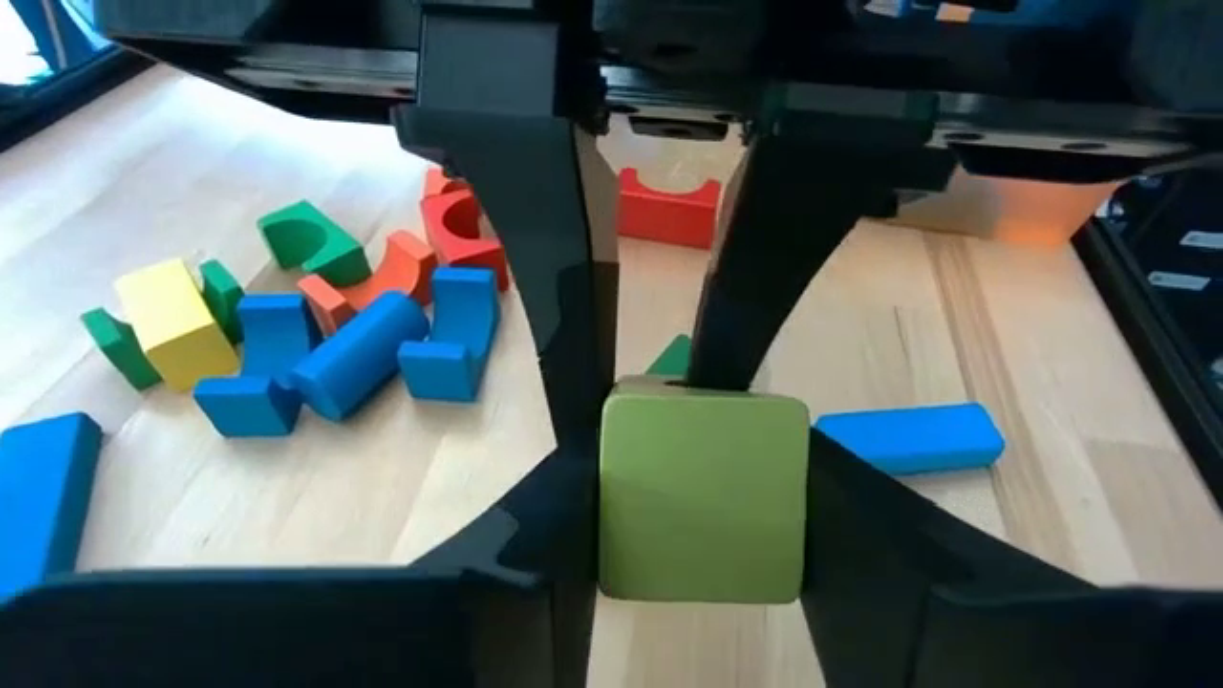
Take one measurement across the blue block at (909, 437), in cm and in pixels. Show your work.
Physical size ~ 2.7 cm
Opposite edges: (907, 410), (912, 472)
Apparent size = sqrt((912 - 907)**2 + (472 - 410)**2) = 62 px
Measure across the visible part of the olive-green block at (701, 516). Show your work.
Physical size ~ 3.0 cm
Opposite edges: (700, 600), (705, 390)
Apparent size = sqrt((705 - 700)**2 + (600 - 390)**2) = 210 px
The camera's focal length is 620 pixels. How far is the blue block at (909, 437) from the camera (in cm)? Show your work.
Depth = focal length * physical size / apparent size = 620 * 2.7 / 62 = 27.0 cm
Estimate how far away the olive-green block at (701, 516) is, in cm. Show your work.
Depth = focal length * physical size / apparent size = 620 * 3.0 / 210 = 8.9 cm
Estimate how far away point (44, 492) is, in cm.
23.0
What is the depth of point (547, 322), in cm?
10.6
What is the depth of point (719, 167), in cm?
42.9
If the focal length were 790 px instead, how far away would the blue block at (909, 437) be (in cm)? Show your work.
Depth = focal length * physical size / apparent size = 790 * 2.7 / 62 = 34.4 cm
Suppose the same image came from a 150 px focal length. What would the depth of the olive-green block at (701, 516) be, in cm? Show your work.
Depth = focal length * physical size / apparent size = 150 * 3.0 / 210 = 2.1 cm
